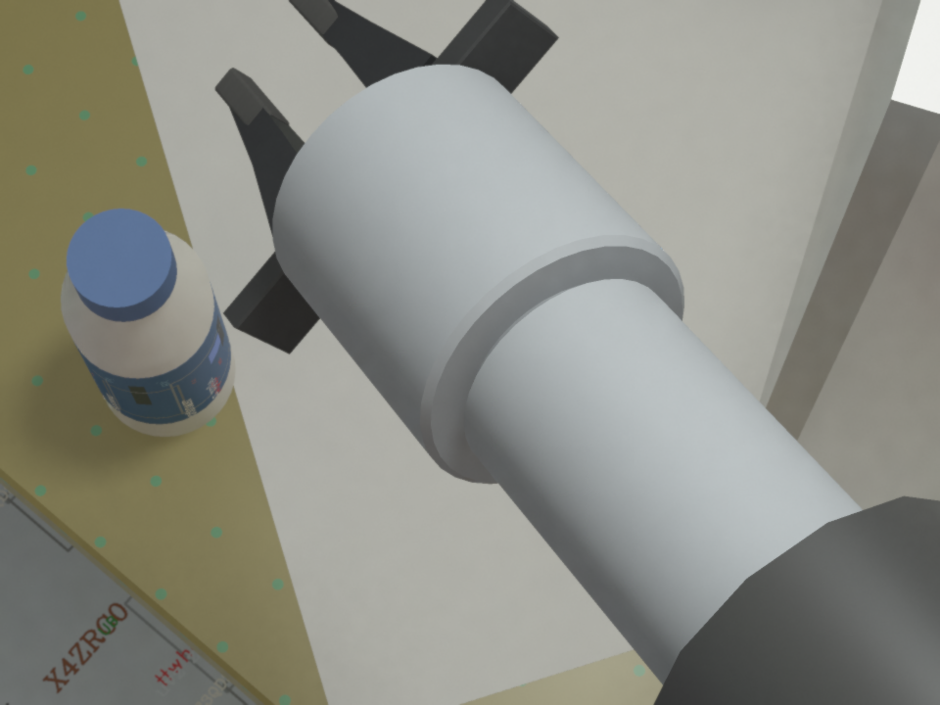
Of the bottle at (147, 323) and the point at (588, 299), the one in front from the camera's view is the point at (588, 299).
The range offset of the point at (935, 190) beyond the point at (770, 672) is 0.424 meters.
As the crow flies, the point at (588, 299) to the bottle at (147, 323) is 0.287 meters.
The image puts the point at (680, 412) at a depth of 0.398 meters.
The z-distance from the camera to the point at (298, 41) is 0.809 meters.
